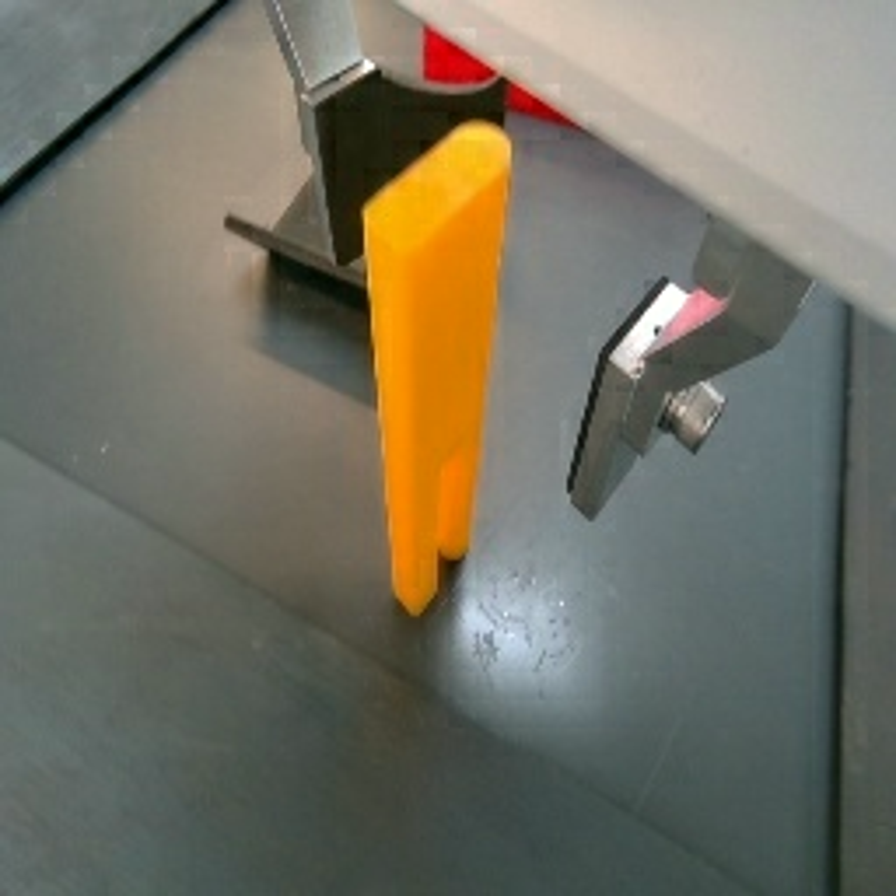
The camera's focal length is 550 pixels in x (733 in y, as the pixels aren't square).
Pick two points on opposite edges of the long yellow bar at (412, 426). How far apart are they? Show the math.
Actual size ~ 13.6 cm
Opposite edges: (395, 587), (443, 142)
Size in the image = sqrt((443 - 395)**2 + (587 - 142)**2) = 448 px
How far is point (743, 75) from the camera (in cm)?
6.3
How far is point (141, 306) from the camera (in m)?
0.310
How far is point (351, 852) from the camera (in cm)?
14.6
